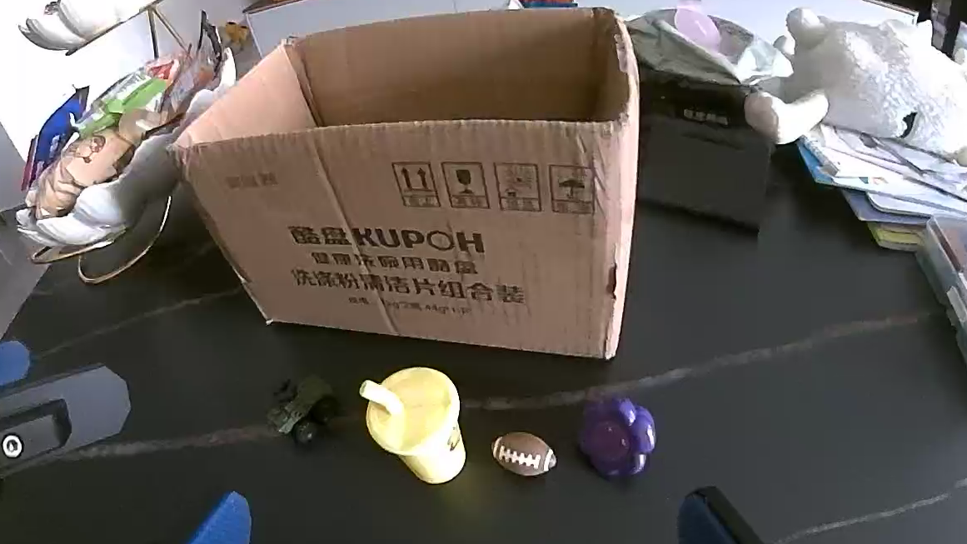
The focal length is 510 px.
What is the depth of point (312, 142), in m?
0.202
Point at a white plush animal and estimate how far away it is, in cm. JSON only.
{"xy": [846, 87], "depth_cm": 30.4}
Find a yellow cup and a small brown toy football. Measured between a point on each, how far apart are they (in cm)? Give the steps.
Yellow cup: at (416, 403), depth ≈ 22.6 cm
Small brown toy football: at (518, 452), depth ≈ 24.5 cm
Offset across the image ≈ 5.5 cm
Depth offset = 24.5 - 22.6 = 1.9 cm
Distance = √(offset across the image² + depth offset²) = √(5.5² + 1.9²) = 5.8 cm
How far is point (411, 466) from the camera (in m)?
0.245
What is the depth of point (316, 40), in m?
0.306
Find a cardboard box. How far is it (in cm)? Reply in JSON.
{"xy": [416, 177], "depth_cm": 20.5}
